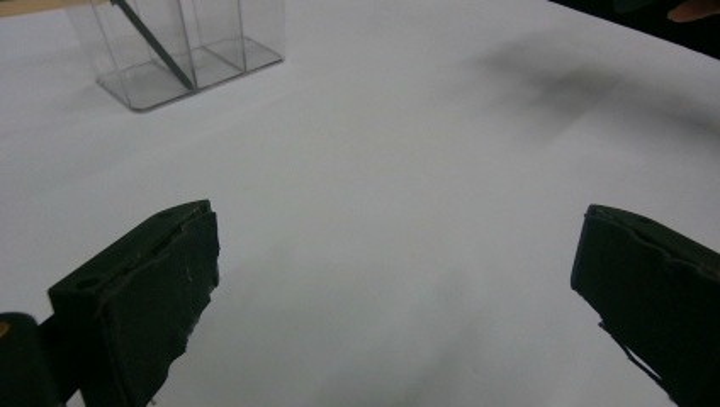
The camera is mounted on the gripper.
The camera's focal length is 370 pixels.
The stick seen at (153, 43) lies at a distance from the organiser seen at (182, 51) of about 2 centimetres.
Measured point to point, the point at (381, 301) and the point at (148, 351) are 11 centimetres apart.
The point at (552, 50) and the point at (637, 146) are 17 centimetres apart.
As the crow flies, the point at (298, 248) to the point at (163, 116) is 14 centimetres.
